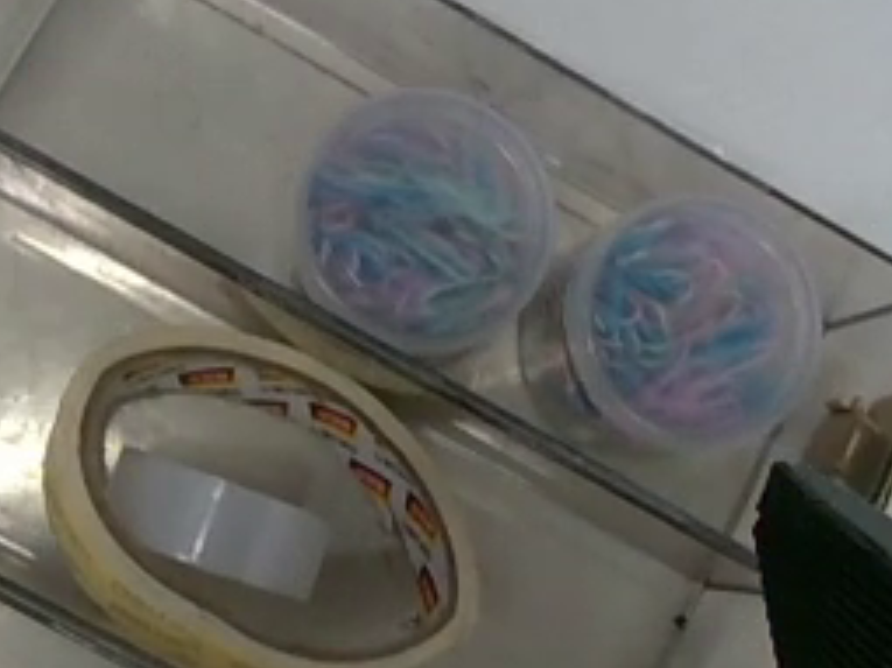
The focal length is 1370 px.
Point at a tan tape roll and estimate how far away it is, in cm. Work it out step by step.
Pixel: (253, 372)
Endpoints: (62, 402), (457, 639)
Apparent size = sqrt((457 - 62)**2 + (639 - 402)**2) = 461 px
True size ~ 10.2 cm
Distance from the camera = focal length * true size / apparent size = 1370 * 10.2 / 461 = 30.3 cm
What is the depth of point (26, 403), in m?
0.332
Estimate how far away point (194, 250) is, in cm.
28.6
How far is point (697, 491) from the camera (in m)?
0.363
